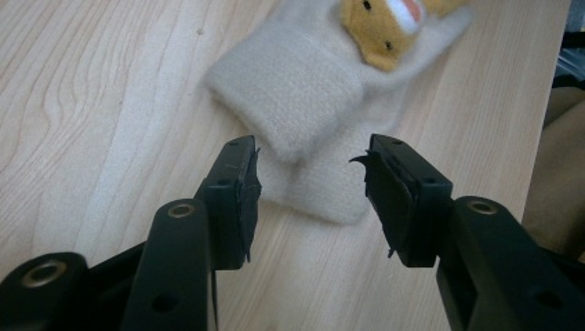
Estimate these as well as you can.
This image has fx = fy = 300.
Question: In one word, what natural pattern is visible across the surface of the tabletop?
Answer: Woodgrain

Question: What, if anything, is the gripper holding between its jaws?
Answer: The gripper is not holding anything; its jaws are open.

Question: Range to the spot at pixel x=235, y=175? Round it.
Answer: 0.08m, roughly.

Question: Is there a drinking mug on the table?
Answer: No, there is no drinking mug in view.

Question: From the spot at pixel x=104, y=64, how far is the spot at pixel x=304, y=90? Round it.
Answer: The distance is about 0.11m.

